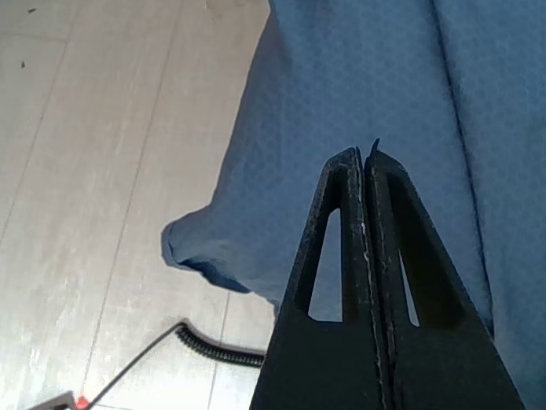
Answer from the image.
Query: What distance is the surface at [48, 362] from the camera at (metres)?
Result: 0.871 m
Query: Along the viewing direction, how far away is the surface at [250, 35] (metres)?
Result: 0.974 m
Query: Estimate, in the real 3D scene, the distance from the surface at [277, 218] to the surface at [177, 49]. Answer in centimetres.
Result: 73.7 cm
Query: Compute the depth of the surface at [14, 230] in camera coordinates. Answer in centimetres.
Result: 92.6 cm
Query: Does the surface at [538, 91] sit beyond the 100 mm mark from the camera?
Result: Yes
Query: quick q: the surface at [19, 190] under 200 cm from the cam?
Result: Yes
